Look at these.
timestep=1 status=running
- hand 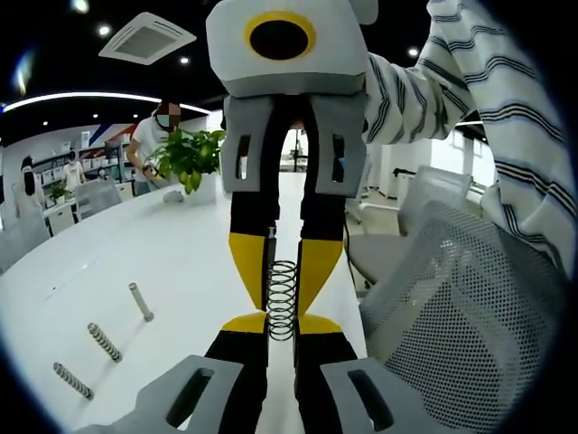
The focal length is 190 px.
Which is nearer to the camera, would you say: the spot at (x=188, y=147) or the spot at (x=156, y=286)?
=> spot at (x=156, y=286)
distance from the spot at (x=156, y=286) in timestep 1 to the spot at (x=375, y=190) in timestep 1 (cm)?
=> 534.3
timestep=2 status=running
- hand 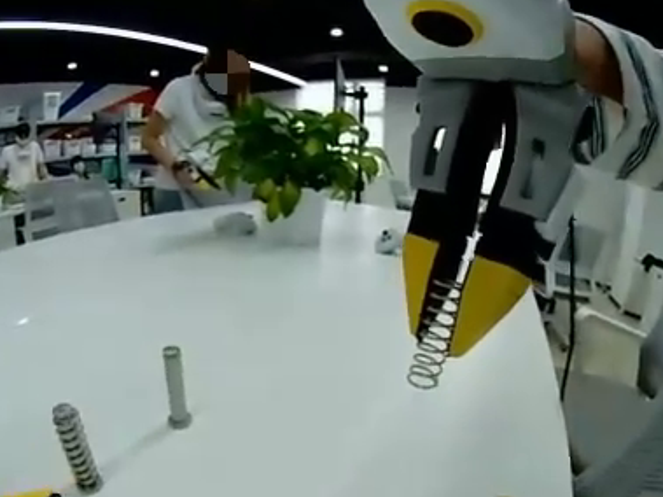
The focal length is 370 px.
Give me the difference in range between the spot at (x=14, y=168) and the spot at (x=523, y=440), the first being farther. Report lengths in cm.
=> 281.5
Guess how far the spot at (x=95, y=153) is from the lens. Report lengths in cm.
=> 470.7
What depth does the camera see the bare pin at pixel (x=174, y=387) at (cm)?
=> 20.9
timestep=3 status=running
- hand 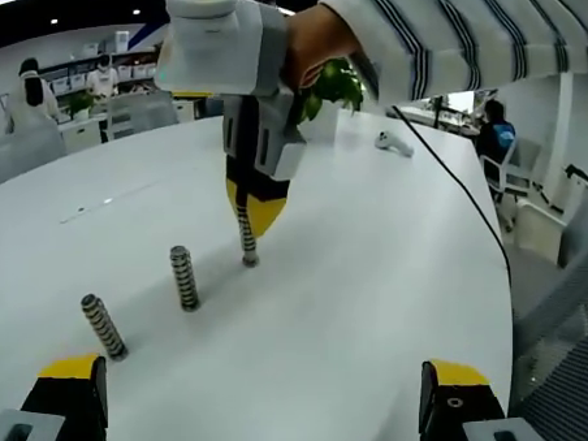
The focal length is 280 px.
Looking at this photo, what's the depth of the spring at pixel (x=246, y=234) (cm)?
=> 25.5
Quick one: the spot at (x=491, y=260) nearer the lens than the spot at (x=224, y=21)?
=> No.
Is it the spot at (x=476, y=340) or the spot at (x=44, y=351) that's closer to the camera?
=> spot at (x=44, y=351)
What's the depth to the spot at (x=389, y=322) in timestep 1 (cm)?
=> 19.2
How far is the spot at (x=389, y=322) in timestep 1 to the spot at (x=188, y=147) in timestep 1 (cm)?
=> 75.7
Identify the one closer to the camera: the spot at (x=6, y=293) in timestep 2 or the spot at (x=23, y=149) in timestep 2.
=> spot at (x=6, y=293) in timestep 2
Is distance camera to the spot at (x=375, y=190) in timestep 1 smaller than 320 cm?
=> No.
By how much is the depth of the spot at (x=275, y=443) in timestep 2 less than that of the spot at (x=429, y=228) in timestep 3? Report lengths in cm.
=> 15.3
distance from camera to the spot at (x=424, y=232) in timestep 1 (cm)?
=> 17.7
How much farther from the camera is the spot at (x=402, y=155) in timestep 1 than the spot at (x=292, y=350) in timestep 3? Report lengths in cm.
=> 344.5
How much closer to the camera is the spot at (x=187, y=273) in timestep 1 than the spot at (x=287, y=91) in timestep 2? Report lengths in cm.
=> 597.6
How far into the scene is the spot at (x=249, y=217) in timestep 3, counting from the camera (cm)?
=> 22.9
